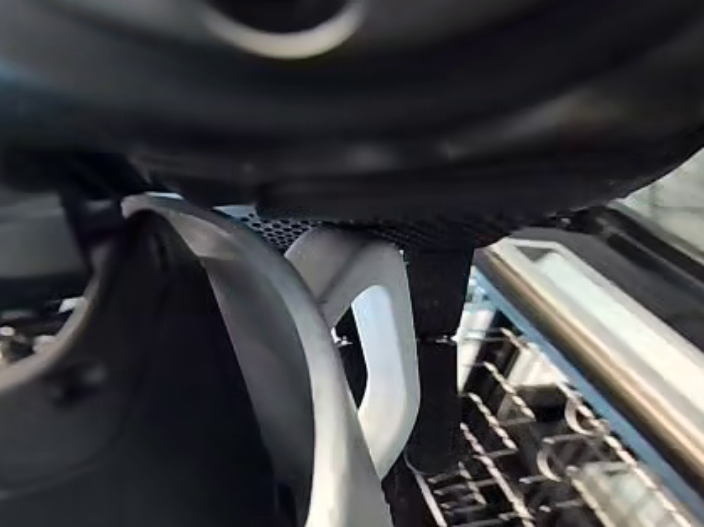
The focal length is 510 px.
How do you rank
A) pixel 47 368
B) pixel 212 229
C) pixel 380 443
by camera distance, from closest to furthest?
pixel 47 368 < pixel 212 229 < pixel 380 443

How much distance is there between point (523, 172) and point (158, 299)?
47 mm

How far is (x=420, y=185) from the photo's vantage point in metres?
0.066

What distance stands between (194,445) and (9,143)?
0.129ft

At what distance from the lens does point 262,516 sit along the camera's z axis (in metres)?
0.069

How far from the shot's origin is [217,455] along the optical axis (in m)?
0.063

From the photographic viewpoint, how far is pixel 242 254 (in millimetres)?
84

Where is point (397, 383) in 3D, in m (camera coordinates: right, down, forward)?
(0.011, 0.030, 0.122)

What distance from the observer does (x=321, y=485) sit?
6.2cm

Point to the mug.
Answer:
(108, 457)

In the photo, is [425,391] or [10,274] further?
[425,391]

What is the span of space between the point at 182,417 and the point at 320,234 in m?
0.054

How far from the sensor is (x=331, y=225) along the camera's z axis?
0.351 feet

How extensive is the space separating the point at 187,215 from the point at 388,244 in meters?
0.046

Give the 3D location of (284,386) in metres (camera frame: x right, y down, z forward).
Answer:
(-0.011, 0.020, 0.081)

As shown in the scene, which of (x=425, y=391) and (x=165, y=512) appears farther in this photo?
(x=425, y=391)

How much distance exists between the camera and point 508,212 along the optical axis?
2.83 inches

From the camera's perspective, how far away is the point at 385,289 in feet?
0.375
